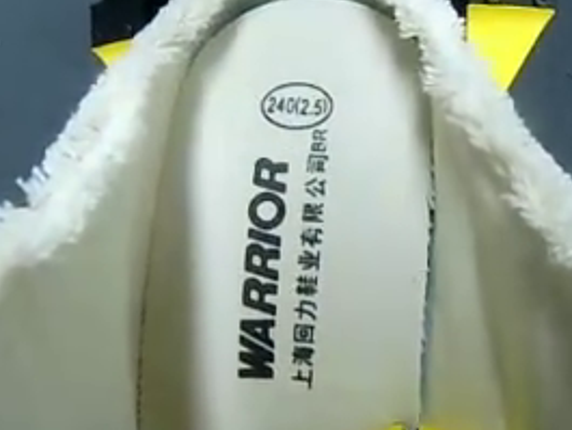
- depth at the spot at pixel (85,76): 155 mm
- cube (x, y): Not in view
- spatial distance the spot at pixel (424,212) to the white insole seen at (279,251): 32 mm
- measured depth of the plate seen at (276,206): Not in frame
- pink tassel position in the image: Can't see any pink tassel
